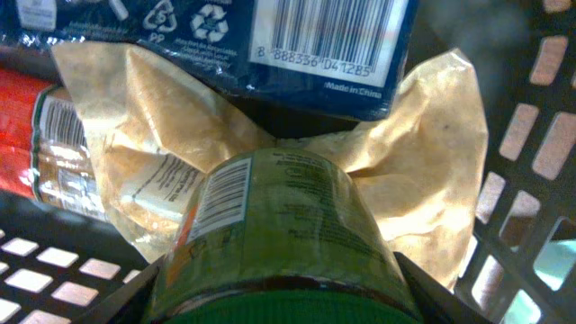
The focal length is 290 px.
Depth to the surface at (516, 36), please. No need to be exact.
about 14 centimeters
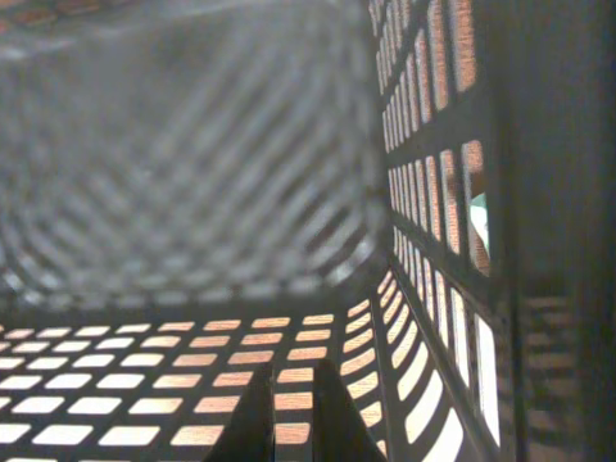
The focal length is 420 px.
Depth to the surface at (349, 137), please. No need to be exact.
about 28 centimeters
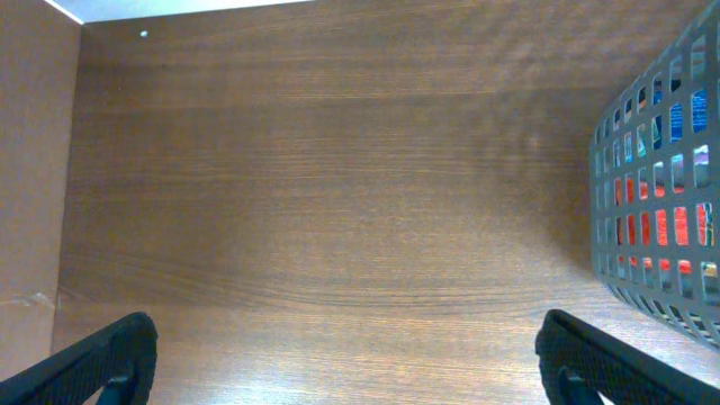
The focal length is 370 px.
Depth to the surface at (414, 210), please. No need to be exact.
about 46 centimeters
